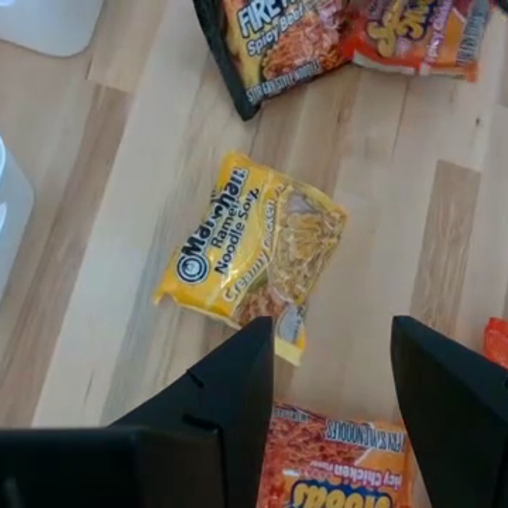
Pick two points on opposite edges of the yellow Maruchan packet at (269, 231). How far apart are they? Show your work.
Physical size: about 12.1 cm
Opposite edges: (228, 323), (294, 179)
Size in the image = sqrt((294 - 228)^2 + (323 - 179)^2) = 158 px
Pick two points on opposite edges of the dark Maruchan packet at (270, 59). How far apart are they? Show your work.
Physical size: about 11.1 cm
Opposite edges: (216, 59), (345, 59)
Size in the image = 345 - 216 = 129 px
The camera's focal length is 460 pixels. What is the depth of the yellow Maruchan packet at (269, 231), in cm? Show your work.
Depth = focal length * physical size / size in the image = 460 * 12.1 / 158 = 35.2 cm
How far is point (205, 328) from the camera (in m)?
0.352
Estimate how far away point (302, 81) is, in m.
0.382
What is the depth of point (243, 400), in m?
0.070
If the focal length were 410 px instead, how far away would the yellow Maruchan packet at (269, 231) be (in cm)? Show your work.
Depth = focal length * physical size / size in the image = 410 * 12.1 / 158 = 31.4 cm
